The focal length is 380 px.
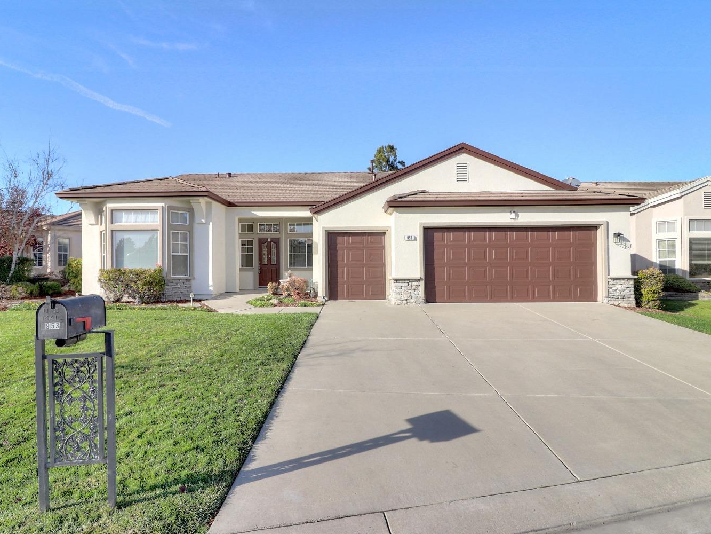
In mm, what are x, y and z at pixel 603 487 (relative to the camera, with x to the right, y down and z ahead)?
(1874, 1661, 2862)

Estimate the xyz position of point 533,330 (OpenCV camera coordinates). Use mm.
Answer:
(3818, 1357, 8142)

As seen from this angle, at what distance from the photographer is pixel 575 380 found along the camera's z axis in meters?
5.14

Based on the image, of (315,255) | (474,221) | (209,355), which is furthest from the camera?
(315,255)

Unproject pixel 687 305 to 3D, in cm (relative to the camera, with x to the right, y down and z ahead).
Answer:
(1086, 125, 1239)

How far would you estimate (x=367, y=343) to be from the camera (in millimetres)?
7039

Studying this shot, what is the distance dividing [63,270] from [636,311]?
22.8 metres

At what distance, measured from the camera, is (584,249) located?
38.6 ft

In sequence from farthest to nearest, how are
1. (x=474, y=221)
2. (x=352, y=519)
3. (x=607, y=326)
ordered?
1. (x=474, y=221)
2. (x=607, y=326)
3. (x=352, y=519)

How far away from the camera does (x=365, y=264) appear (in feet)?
41.5

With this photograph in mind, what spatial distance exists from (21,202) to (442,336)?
20.1 m

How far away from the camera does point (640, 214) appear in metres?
16.4

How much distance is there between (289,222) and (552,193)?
9.80m

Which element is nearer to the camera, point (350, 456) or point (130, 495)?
point (130, 495)

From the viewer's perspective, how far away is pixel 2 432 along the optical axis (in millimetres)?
3517

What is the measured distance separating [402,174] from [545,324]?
22.6 ft

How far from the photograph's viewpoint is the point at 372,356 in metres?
6.19

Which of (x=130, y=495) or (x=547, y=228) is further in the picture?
(x=547, y=228)

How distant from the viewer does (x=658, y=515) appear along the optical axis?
262 centimetres

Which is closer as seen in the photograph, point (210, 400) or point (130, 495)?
point (130, 495)

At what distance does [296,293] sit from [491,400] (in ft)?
29.4

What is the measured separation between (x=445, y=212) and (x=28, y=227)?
66.3 feet

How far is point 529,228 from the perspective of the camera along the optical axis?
11806 millimetres
